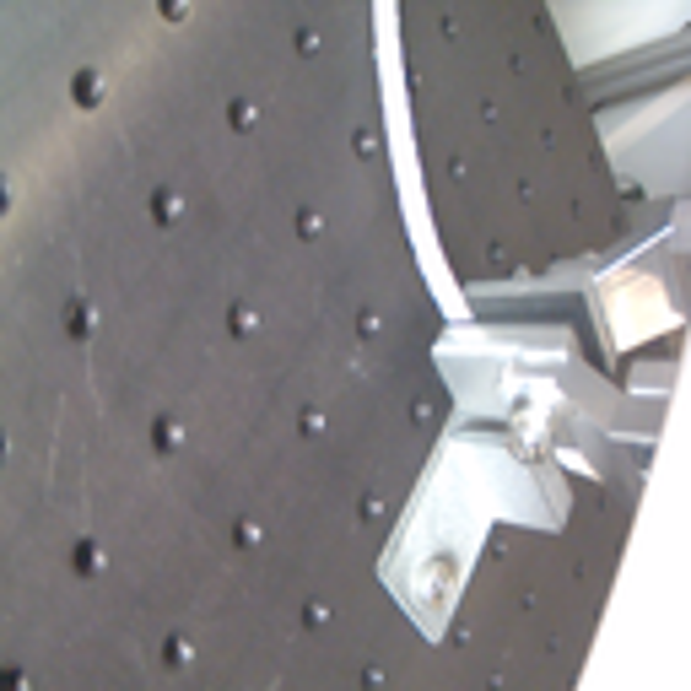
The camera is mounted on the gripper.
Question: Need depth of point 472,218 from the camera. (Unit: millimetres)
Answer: 172 mm

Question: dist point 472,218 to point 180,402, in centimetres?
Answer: 10.0 cm

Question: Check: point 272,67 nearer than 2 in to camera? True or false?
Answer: false

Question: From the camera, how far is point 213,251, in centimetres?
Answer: 12.2 cm

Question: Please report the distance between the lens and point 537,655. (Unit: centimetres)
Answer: 19.3 cm

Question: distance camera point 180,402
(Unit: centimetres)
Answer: 11.7 cm

